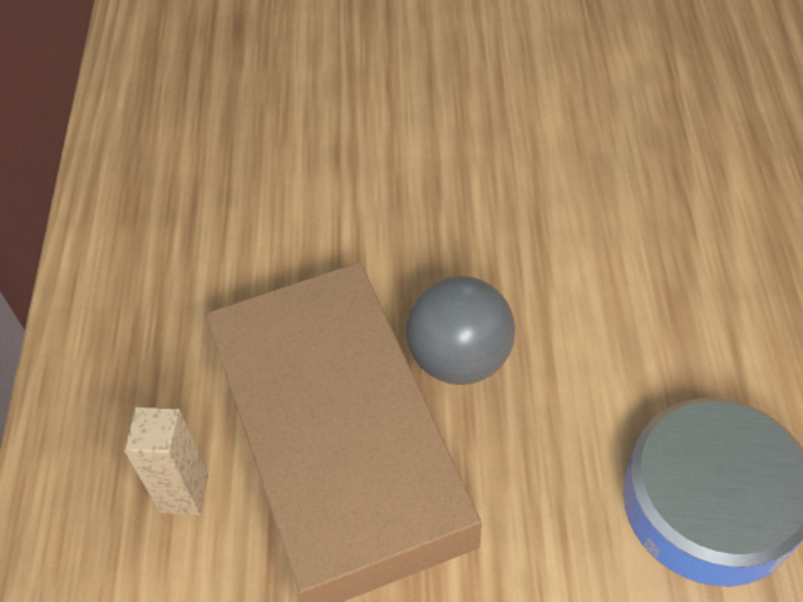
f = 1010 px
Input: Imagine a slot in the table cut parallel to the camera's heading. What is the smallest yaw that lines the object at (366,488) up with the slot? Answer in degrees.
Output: 18
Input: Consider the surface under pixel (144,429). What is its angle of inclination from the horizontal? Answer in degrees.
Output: 0
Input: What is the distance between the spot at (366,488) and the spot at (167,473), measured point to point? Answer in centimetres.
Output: 9
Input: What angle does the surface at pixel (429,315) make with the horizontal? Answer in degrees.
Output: 37
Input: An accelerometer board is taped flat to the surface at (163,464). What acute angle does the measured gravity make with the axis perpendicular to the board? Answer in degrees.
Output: 90
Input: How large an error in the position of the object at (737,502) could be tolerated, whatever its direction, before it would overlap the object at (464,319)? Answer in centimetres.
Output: 8
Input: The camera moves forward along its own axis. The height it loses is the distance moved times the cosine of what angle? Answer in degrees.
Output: 35
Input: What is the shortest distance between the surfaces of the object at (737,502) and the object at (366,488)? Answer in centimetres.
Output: 7
